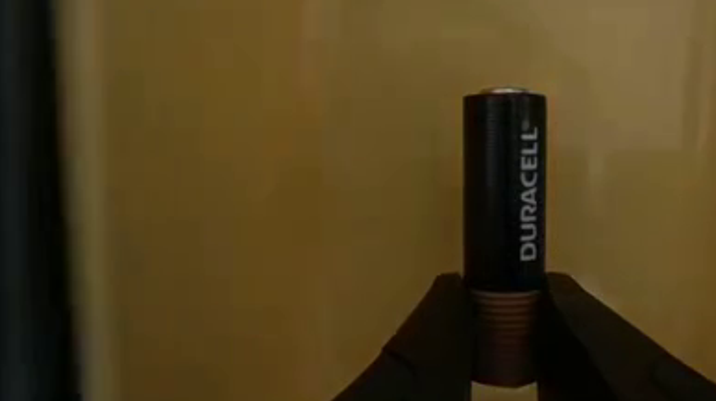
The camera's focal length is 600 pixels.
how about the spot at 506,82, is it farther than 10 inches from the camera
no
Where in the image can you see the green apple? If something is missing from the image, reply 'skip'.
skip
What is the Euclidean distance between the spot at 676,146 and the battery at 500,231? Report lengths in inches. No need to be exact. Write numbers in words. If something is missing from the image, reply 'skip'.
two inches
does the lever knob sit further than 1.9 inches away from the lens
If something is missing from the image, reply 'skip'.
skip
